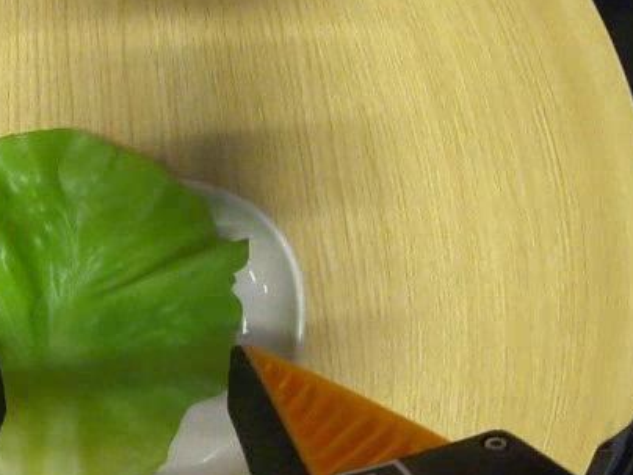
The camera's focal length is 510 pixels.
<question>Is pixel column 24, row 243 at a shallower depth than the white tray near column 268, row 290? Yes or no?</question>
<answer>Yes.</answer>
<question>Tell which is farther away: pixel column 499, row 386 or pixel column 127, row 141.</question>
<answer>Pixel column 499, row 386.</answer>
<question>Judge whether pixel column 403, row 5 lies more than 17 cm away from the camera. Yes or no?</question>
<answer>Yes.</answer>
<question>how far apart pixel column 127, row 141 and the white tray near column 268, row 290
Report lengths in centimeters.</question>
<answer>7.9 cm.</answer>
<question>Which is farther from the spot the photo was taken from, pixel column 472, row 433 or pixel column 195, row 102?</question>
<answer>Pixel column 472, row 433.</answer>
